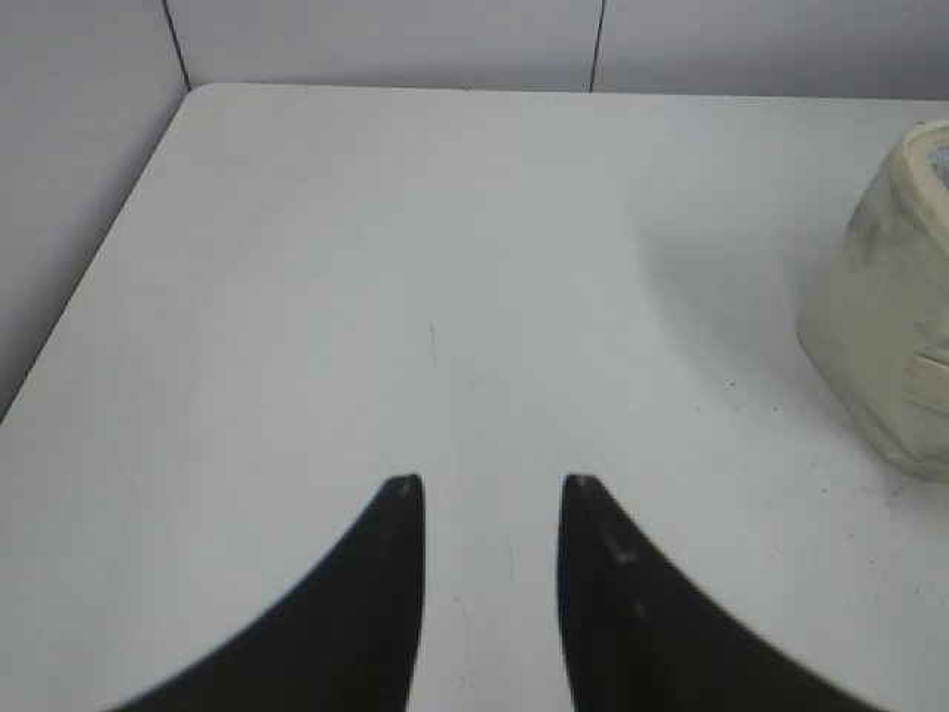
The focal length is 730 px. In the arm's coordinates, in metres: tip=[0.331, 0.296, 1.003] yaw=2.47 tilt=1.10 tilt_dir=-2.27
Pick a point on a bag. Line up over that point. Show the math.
Bag: at (888, 298)
Spot straight below the gripper: below the image
Gap right in the image ≈ 0.217 m
Gap up in the image ≈ 0.211 m
Image right, in the arm's axes = (cos(yaw), sin(yaw)) = (cos(2.47), sin(2.47)) = (-0.783, 0.622)
Image up, in the arm's axes = (-sin(yaw), cos(yaw)) = (-0.622, -0.783)
Move = gap right × image right + gap up × image up = 0.217 × (-0.783, 0.622) + 0.211 × (-0.622, -0.783) = (-0.301, -0.030) m
Goal = tip + move = (0.331, 0.296) + (-0.301, -0.030) = (0.030, 0.266) m
Length of the move = √((-0.301)² + (-0.030)²) = 0.302 m
Lined up to begin with (within 0.02 m)? 0.302 ≥ 0.02, so no
